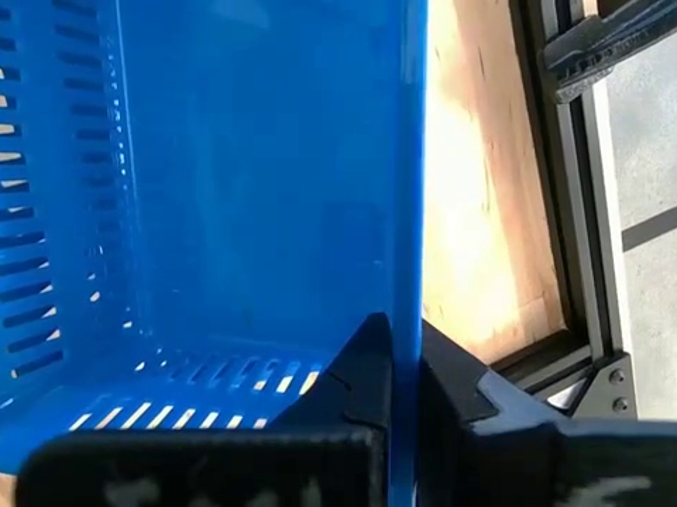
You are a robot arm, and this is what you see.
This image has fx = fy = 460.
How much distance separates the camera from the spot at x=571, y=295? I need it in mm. 245
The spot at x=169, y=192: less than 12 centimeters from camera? No.
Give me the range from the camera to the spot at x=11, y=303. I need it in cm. 13.8
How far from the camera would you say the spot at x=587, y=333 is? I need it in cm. 24.3
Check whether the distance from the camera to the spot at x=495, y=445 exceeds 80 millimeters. No.
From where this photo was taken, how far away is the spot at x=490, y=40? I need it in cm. 19.7
